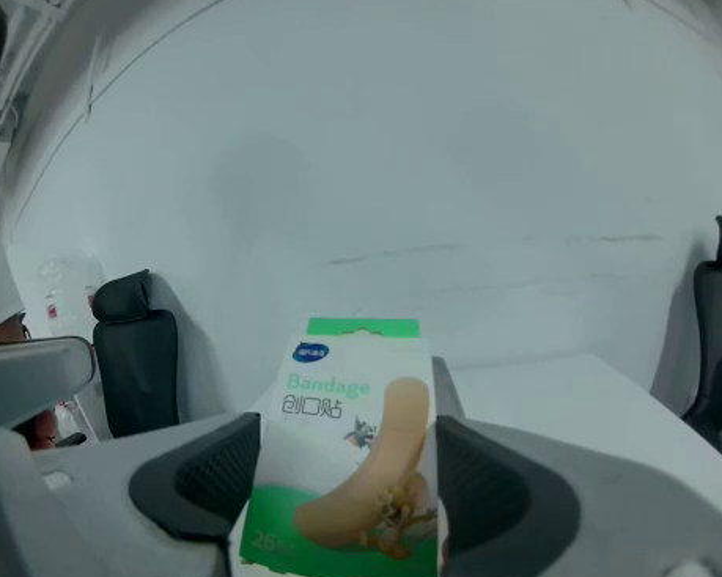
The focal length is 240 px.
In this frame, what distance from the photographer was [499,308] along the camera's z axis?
22.29 inches

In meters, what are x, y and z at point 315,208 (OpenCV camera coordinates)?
(-0.116, -0.207, 0.588)

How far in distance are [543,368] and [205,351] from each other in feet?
3.390

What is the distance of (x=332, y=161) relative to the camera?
0.561 m

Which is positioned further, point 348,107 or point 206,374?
point 206,374

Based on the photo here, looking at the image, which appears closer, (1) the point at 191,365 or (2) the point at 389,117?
(2) the point at 389,117

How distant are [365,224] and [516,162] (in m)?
0.414

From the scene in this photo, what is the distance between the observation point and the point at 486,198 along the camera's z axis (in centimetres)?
52.7

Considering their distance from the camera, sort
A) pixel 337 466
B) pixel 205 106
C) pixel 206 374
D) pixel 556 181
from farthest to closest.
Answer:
pixel 206 374
pixel 205 106
pixel 556 181
pixel 337 466

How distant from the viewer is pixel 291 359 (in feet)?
0.334

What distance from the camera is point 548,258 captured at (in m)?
0.527

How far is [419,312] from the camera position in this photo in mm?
596

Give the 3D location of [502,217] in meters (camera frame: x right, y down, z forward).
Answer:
(0.348, -0.175, 0.530)

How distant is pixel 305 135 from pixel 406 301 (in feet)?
1.661

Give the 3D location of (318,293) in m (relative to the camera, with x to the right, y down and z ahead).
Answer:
(-0.113, 0.012, 0.624)

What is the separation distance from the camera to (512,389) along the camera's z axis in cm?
47.6

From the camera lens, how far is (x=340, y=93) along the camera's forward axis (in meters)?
0.524

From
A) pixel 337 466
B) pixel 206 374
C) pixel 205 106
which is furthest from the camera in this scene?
pixel 206 374

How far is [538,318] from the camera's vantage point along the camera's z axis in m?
0.553

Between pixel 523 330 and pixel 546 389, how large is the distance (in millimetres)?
167

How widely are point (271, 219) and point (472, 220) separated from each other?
51.8 cm

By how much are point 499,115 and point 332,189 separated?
46.9 centimetres

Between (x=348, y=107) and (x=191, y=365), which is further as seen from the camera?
(x=191, y=365)
